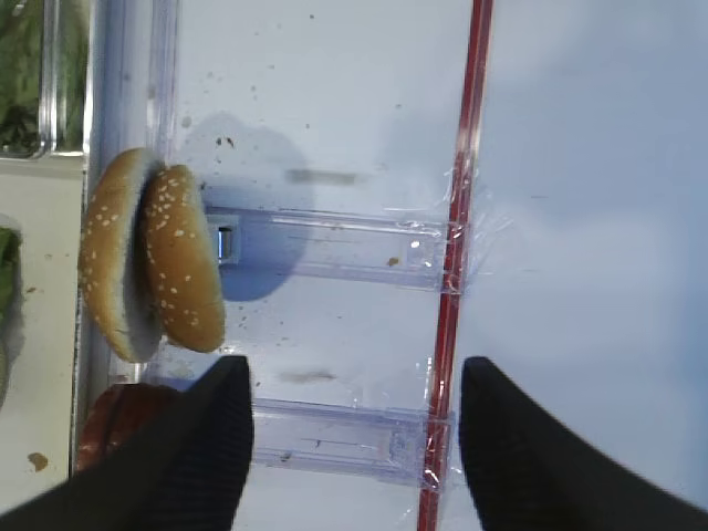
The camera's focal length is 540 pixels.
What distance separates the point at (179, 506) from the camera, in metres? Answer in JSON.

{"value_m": 0.077}

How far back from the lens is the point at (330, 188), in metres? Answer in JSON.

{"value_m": 0.294}

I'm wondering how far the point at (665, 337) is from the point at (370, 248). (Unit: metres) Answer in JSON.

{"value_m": 0.164}

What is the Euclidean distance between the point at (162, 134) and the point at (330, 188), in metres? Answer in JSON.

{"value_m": 0.097}

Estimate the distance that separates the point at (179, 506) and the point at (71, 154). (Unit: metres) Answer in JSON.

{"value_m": 0.260}

